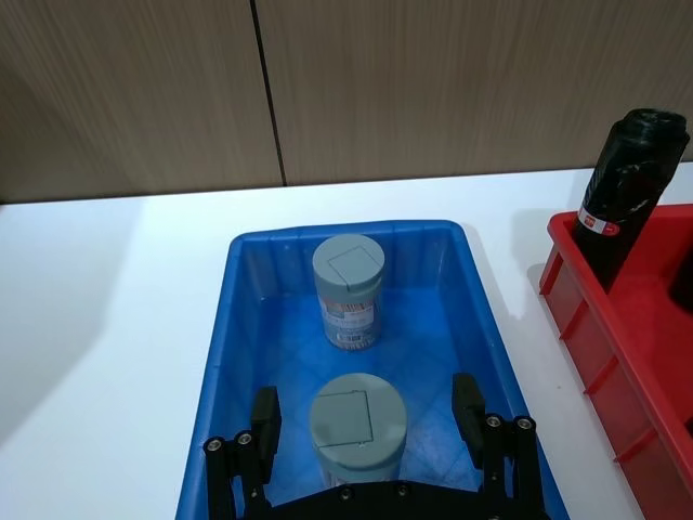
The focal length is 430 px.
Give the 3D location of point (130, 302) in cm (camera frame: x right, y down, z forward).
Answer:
(-19.1, 4.2, 37.2)

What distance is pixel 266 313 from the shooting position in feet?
1.148

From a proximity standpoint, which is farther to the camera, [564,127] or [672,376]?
[564,127]

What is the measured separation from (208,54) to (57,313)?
0.264 metres

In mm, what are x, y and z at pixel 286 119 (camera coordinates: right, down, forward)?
(-63, -139, 437)

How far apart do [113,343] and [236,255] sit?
136mm

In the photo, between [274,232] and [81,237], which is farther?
[81,237]

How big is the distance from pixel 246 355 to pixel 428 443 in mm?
136

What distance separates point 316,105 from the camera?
1.404 feet

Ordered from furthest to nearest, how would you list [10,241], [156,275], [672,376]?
1. [10,241]
2. [156,275]
3. [672,376]

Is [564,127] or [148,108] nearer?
[148,108]

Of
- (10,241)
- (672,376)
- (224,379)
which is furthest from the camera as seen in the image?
(10,241)

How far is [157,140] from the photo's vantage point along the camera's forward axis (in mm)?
440

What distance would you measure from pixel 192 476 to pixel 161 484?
9.1 cm

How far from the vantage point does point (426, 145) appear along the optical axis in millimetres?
469

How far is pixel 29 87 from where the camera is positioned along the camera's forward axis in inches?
15.45

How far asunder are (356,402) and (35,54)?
41.0 cm

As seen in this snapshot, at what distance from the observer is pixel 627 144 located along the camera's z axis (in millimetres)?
252

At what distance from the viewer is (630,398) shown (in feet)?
0.827

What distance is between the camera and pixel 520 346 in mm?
333

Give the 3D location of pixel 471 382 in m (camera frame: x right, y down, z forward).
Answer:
(0.049, 0.050, 0.168)

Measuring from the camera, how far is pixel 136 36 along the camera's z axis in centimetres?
37.0

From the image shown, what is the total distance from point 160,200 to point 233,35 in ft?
0.652
